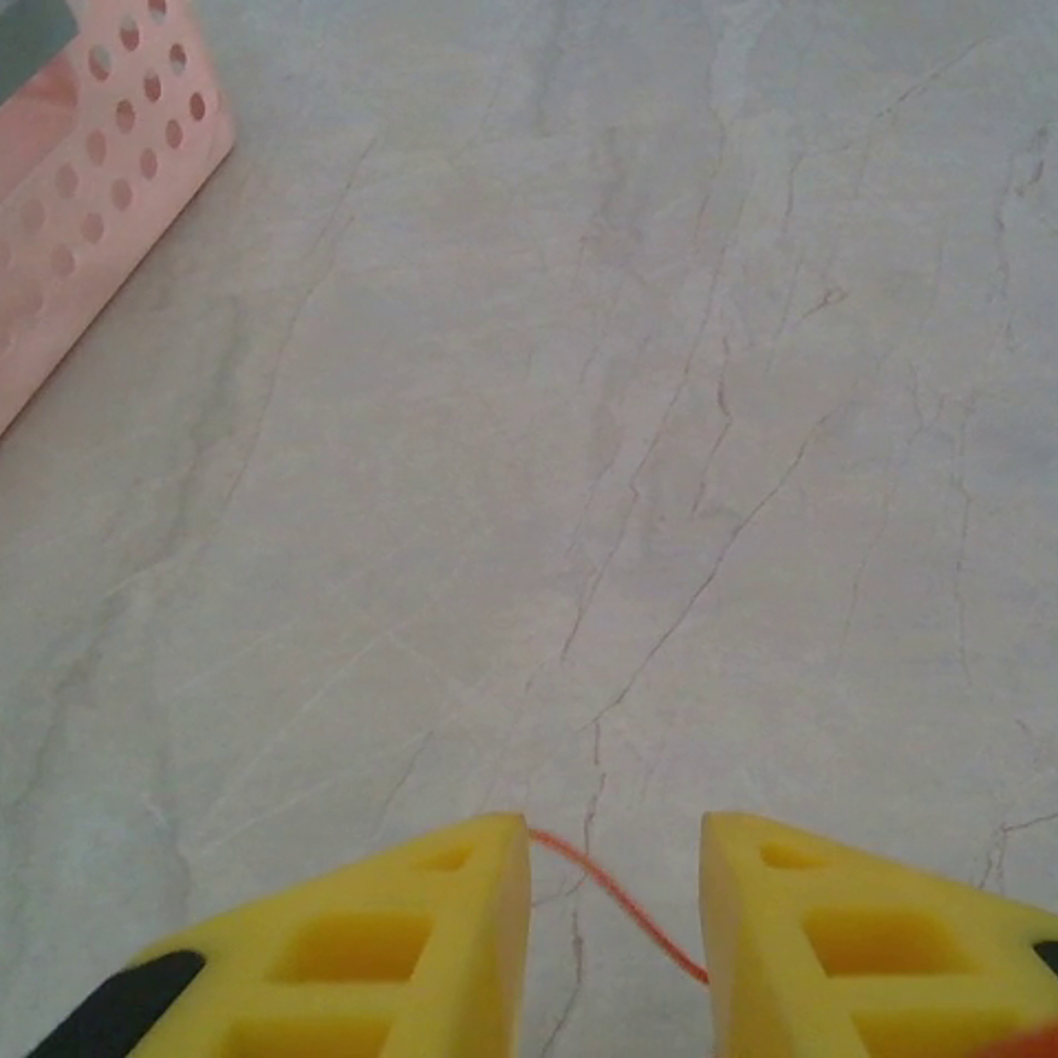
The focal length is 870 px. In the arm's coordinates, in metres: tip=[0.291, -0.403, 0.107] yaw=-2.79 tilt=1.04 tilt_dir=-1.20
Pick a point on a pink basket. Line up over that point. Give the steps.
Pink basket: at (49, 203)
Spot straight below the gripper: (626, 964)
Gap right in the image ≈ -0.147 m
Gap up in the image ≈ 0.173 m
Image right, in the arm's axes = (cos(yaw), sin(yaw)) = (cos(-2.79), sin(-2.79)) = (-0.939, -0.344)
Image up, in the arm's axes = (-sin(yaw), cos(yaw)) = (0.344, -0.939)
Move = gap right × image right + gap up × image up = -0.147 × (-0.939, -0.344) + 0.173 × (0.344, -0.939) = (0.198, -0.112) m
Goal = tip + move = (0.291, -0.403) + (0.198, -0.112) = (0.489, -0.515) m
Length of the move = √(0.198² + (-0.112)²) = 0.227 m
Lined up already (within 0.02 m)? 0.227 ≥ 0.02, so no
